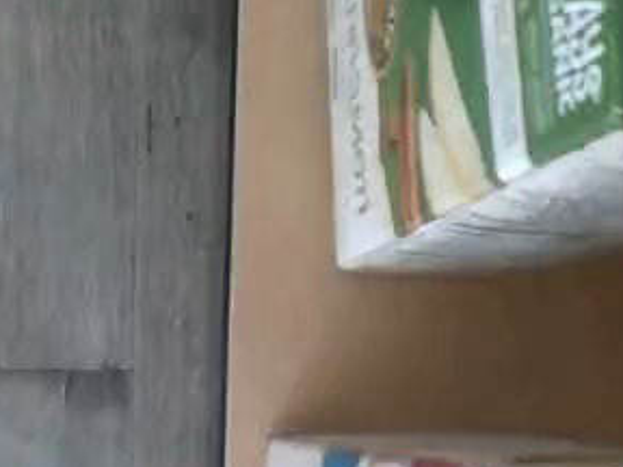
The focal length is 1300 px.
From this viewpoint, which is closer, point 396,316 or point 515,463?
point 515,463

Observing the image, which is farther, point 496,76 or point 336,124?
point 336,124

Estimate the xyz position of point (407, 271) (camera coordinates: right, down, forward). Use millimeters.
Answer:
(27, 11, 373)

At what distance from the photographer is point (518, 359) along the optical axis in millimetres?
380

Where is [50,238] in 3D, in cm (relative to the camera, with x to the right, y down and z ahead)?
(-9.0, 0.2, 44.7)

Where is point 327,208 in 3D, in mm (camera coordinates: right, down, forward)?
(5, -7, 381)

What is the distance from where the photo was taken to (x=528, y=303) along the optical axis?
383 mm

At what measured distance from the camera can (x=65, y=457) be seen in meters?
0.437

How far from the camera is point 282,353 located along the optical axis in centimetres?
37.3

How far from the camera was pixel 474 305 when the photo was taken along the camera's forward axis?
1.249 ft

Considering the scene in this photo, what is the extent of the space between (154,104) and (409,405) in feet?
0.500

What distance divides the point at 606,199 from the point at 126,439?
0.822ft

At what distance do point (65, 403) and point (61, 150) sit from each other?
0.088 meters

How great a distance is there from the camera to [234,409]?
37.0cm

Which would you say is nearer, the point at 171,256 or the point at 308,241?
the point at 308,241

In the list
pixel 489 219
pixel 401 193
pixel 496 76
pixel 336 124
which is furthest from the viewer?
pixel 336 124

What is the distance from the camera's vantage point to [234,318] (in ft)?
1.226

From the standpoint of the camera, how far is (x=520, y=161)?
0.711ft

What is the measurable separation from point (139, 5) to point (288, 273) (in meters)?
0.140

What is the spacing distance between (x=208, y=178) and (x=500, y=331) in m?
0.128

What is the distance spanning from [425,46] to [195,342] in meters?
0.206

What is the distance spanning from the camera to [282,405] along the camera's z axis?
370mm

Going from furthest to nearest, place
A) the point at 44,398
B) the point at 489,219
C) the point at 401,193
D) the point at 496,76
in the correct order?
the point at 44,398, the point at 401,193, the point at 489,219, the point at 496,76
